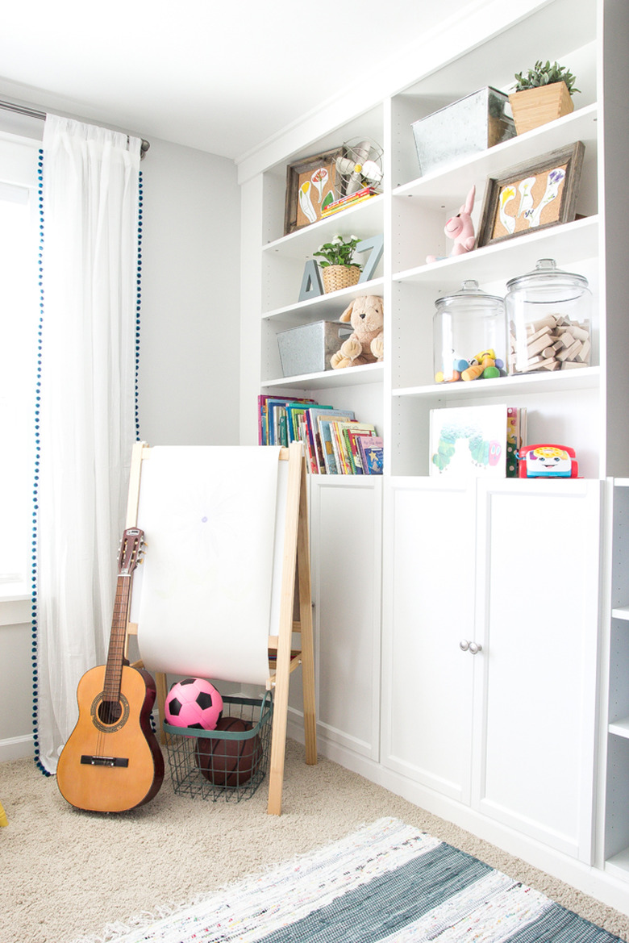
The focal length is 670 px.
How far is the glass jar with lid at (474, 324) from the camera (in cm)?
224.4
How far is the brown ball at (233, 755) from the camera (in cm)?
230.1
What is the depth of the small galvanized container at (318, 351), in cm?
284.6
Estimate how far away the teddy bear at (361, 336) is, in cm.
260.9
